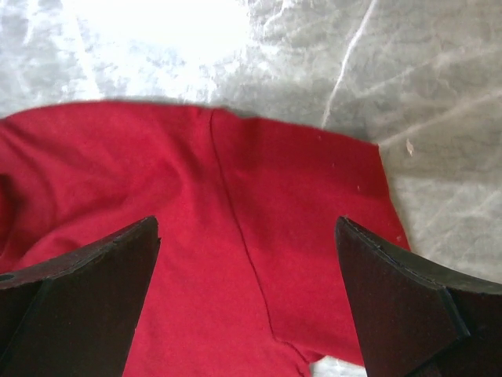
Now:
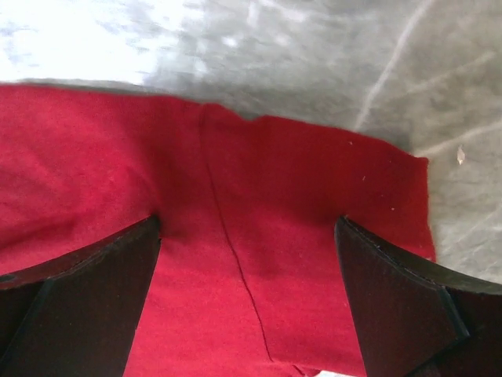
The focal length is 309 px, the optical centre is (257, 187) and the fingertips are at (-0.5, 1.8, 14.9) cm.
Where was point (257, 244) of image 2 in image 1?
[256, 221]
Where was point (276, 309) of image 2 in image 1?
[277, 287]
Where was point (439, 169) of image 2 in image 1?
[394, 158]
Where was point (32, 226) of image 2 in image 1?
[99, 201]
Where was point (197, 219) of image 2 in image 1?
[211, 198]
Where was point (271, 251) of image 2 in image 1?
[268, 229]
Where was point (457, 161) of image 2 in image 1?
[408, 152]
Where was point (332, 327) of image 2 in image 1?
[327, 309]
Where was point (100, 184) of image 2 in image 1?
[145, 168]
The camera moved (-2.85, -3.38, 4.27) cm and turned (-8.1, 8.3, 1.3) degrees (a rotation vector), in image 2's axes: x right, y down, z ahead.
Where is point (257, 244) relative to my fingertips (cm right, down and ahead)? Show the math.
Same point in image 1: (256, 221)
Lens distortion: small
With the camera's turn undone = (256, 221) rotated by (8.1, -8.3, -1.3) degrees = (211, 178)
Parallax in y = 178 - 244 = -66 px
Pixels from centre = 178 - 187 = -9 px
Depth = (focal length * move down - pixels from centre * move ahead) / parallax = (309 * (-3.38) - (-9) * 4.27) / (-66) = (-1044.42 - (-38.43)) / (-66) = -1005.99 / (-66) = 15.2 cm
Right of the camera = (x - centre x) * depth / focal length = (257 - 257) * 15.2 / 309 = 0.0 cm
Down from the camera = (y - centre y) * depth / focal length = (244 - 187) * 15.2 / 309 = 2.8 cm
Offset = (right, down, depth) - fingertips = (0.0, 2.8, 15.2) - (-0.5, 1.8, 14.9) = (0.5, 1.0, 0.3) cm
Is that point where the fingertips would close? yes
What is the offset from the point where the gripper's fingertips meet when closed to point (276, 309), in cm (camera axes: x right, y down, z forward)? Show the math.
Same point in image 1: (277, 287)
Lens distortion: small
With the camera's turn undone = (277, 287) rotated by (8.1, -8.3, -1.3) degrees = (234, 241)
Parallax in y = 241 - 309 = -68 px
Pixels from centre = 241 - 187 = 54 px
Depth = (focal length * move down - pixels from centre * move ahead) / parallax = (309 * (-3.38) - 54 * 4.27) / (-68) = (-1044.42 - 230.58) / (-68) = -1275 / (-68) = 18.8 cm
Right of the camera = (x - centre x) * depth / focal length = (276 - 257) * 18.8 / 309 = 1.2 cm
Down from the camera = (y - centre y) * depth / focal length = (309 - 187) * 18.8 / 309 = 7.4 cm
Offset = (right, down, depth) - fingertips = (1.2, 7.4, 18.8) - (-0.5, 1.8, 14.9) = (1.7, 5.6, 3.9) cm
Is that point where the fingertips would close? no
